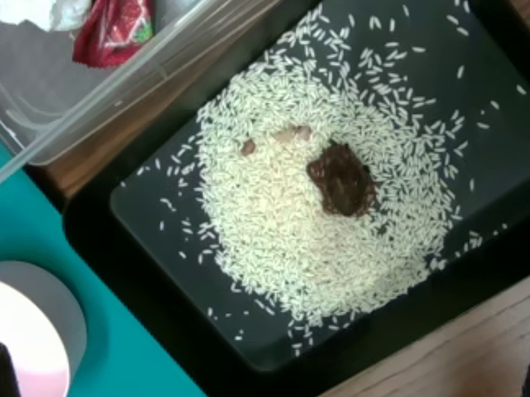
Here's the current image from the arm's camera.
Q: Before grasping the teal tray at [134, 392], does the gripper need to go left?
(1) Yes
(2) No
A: 1
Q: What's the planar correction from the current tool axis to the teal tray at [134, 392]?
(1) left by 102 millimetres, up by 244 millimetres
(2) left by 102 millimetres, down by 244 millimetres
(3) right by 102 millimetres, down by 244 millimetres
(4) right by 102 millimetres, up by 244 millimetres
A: 2
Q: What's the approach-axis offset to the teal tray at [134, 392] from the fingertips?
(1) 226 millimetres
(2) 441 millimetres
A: 1
